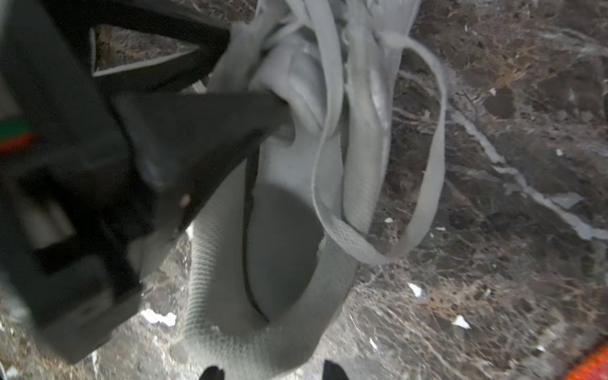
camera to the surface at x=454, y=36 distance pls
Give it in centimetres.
21.7 centimetres
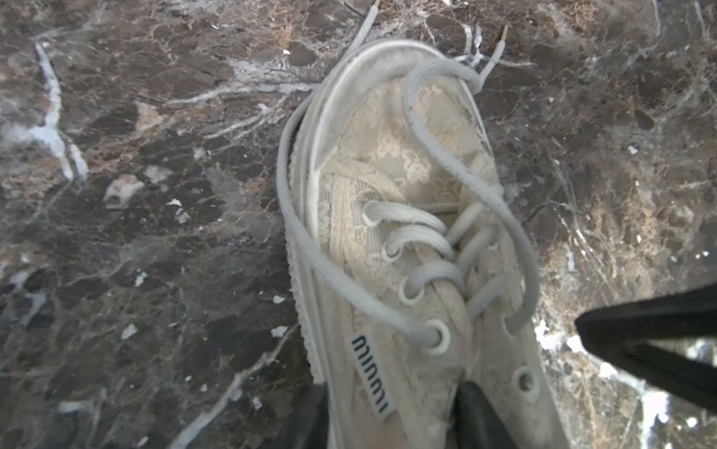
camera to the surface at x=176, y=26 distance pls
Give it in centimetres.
19.0 centimetres
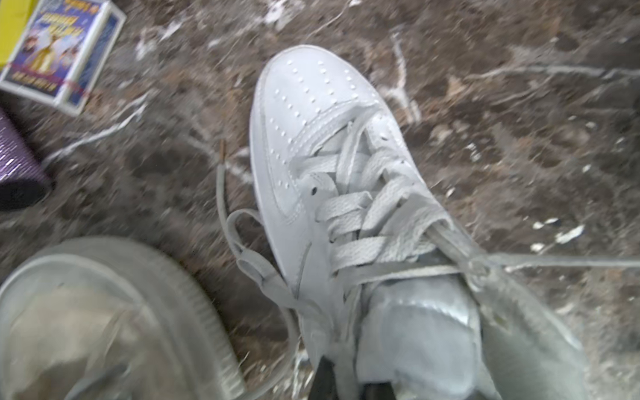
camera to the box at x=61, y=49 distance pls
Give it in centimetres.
24.4 centimetres
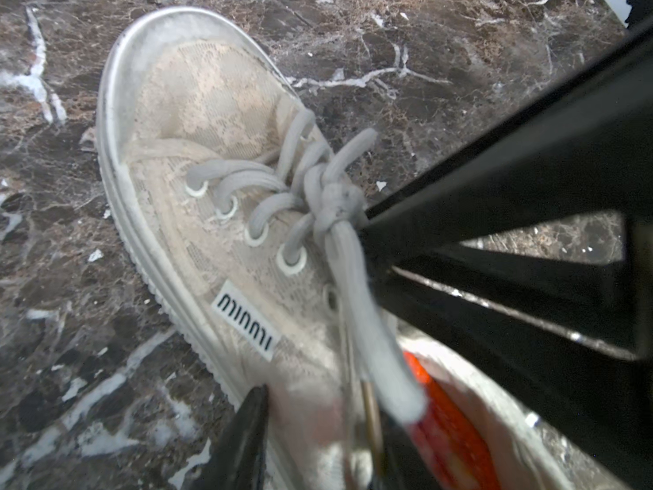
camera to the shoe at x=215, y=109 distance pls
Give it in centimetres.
12.6 centimetres
